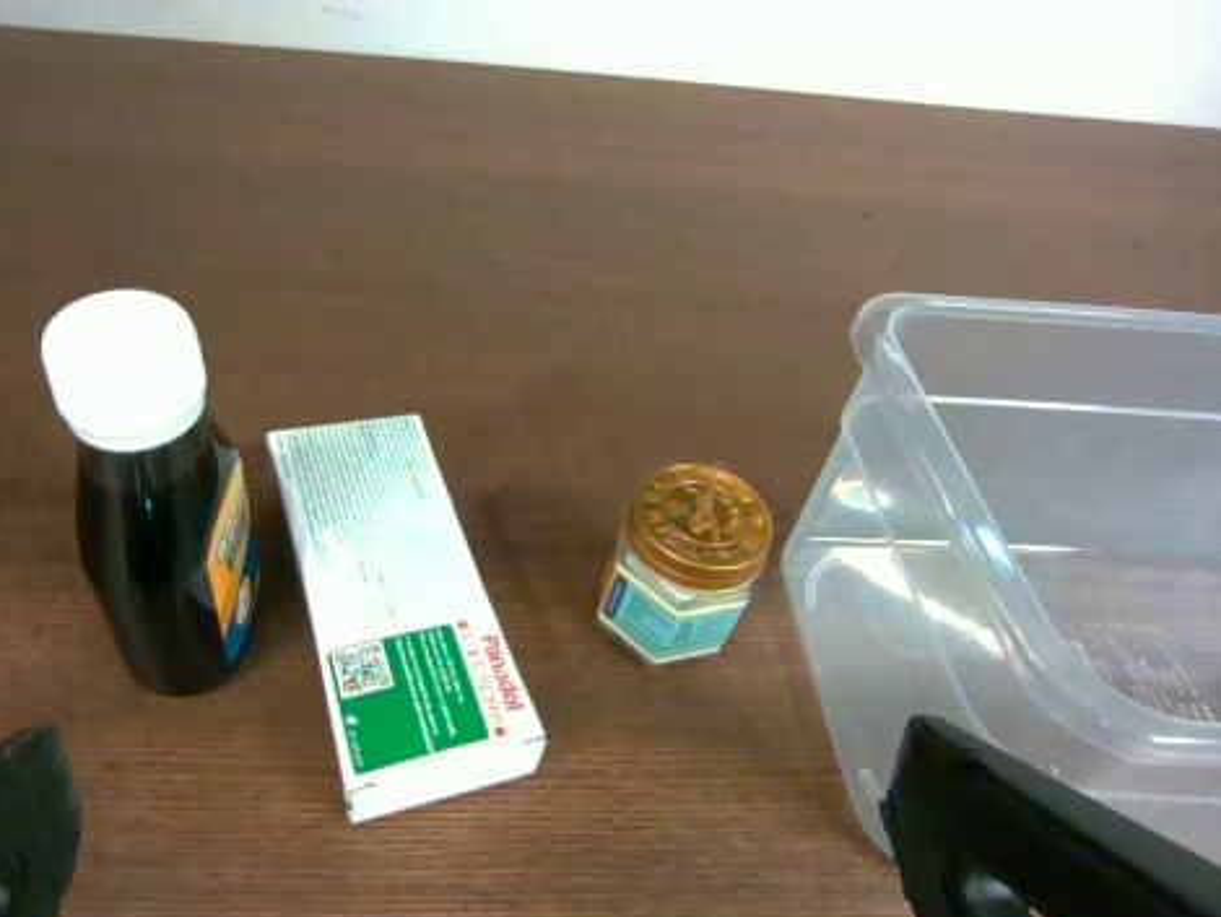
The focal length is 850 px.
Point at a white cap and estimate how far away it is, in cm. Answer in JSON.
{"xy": [120, 341], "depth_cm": 17.3}
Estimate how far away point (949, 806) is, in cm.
8.4
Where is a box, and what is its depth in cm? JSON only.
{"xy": [440, 736], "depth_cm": 20.8}
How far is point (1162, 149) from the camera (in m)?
0.58
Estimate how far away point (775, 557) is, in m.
0.29
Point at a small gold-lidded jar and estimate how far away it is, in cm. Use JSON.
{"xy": [692, 544], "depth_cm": 22.8}
